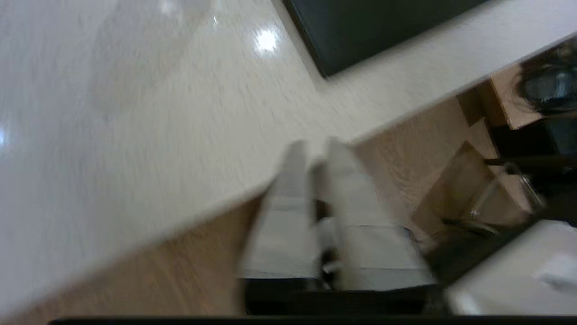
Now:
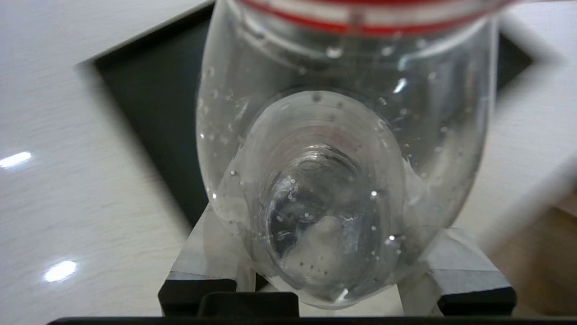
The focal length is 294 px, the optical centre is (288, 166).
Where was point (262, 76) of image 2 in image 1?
out of view
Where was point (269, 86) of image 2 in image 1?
out of view
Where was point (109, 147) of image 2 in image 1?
out of view
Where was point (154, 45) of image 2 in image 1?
out of view
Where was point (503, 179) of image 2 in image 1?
[479, 49]
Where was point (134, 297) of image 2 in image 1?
[238, 59]
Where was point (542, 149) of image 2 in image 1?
[505, 37]
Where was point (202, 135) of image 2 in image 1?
out of view
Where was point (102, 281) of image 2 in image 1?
[214, 42]
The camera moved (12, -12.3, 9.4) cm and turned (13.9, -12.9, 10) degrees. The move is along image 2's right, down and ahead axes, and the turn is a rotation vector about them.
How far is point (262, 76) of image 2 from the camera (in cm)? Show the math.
In image 1: out of view, so can't triangulate
Depth ≈ 26.3 cm
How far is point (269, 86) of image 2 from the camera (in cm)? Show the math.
In image 1: out of view, so can't triangulate
Depth ≈ 26.1 cm
